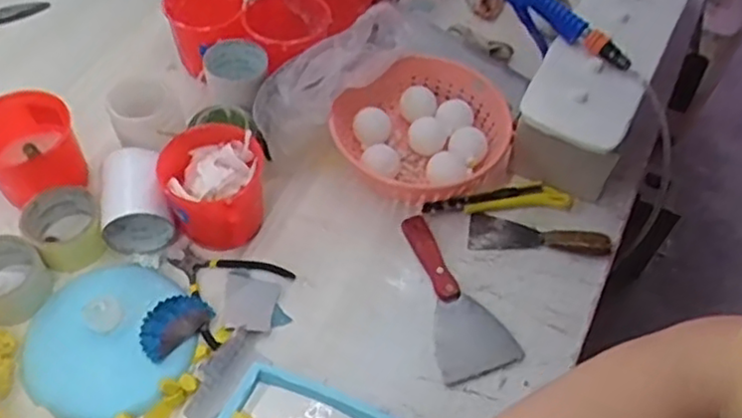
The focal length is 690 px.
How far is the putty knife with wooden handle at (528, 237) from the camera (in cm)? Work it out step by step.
Edges: (468, 232), (610, 238)
Physical size: about 18.0 cm
Size in the image = sqrt((610 - 468)^2 + (238 - 232)^2) = 142 px
Depth = focal length * physical size / size in the image = 690 * 18.0 / 142 = 87.5 cm
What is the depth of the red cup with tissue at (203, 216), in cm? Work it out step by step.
Edges: (209, 123), (209, 249)
Physical size: about 15.1 cm
Size in the image = 249 - 123 = 126 px
Depth = focal length * physical size / size in the image = 690 * 15.1 / 126 = 82.7 cm
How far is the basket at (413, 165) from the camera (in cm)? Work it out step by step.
Edges: (328, 127), (513, 128)
Physical size: about 24.7 cm
Size in the image = sqrt((513 - 328)^2 + (128 - 127)^2) = 185 px
Depth = focal length * physical size / size in the image = 690 * 24.7 / 185 = 92.1 cm
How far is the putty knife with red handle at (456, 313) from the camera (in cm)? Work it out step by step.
Edges: (418, 215), (476, 377)
Physical size: about 20.5 cm
Size in the image = sqrt((476 - 418)^2 + (377 - 215)^2) = 172 px
Depth = focal length * physical size / size in the image = 690 * 20.5 / 172 = 82.2 cm
